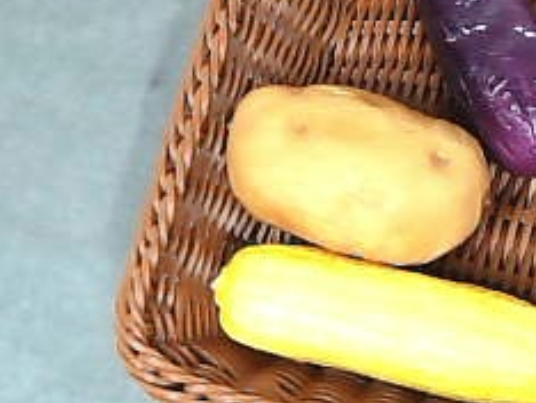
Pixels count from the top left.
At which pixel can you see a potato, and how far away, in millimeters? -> column 360, row 172, 340 mm
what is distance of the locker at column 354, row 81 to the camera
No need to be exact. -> locker not found
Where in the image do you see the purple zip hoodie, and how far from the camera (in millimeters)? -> not in frame
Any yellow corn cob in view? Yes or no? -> yes
